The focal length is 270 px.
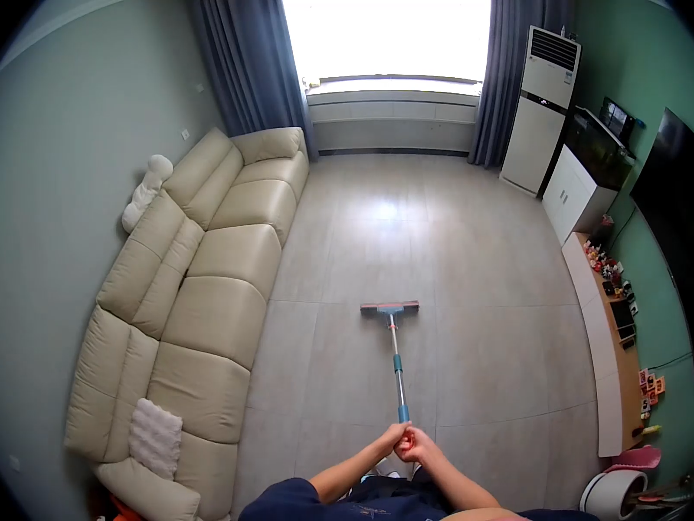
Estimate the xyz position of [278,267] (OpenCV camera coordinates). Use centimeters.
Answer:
(-53.1, 5.1, 203.7)

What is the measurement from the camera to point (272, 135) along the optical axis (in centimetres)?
226.4

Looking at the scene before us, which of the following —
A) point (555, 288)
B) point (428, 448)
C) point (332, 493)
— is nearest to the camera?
point (332, 493)

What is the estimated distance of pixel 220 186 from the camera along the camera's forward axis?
2125mm

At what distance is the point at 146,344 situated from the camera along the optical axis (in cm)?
132.8

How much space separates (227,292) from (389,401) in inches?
46.55

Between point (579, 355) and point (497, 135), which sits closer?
point (579, 355)

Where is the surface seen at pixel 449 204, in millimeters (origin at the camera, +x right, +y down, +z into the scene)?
(919, -509, 2238)

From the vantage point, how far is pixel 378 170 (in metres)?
2.648

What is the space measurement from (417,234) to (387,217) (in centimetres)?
32.0

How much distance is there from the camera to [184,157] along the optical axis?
181.3 centimetres

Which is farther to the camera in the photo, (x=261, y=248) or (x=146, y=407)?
(x=261, y=248)

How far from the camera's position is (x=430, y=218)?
7.297ft

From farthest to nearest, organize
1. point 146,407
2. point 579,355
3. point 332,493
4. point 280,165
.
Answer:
1. point 280,165
2. point 579,355
3. point 146,407
4. point 332,493

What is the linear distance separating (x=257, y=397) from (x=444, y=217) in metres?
2.000

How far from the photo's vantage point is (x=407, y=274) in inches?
76.47

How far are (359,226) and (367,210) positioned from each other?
18.3 centimetres

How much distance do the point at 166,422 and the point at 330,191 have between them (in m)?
2.365

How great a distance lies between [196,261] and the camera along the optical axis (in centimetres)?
180.3

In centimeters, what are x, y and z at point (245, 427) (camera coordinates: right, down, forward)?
(-64.0, 102.8, 133.7)

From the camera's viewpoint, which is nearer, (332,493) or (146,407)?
(332,493)

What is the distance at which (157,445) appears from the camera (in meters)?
0.888

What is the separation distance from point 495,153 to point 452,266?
1619 mm
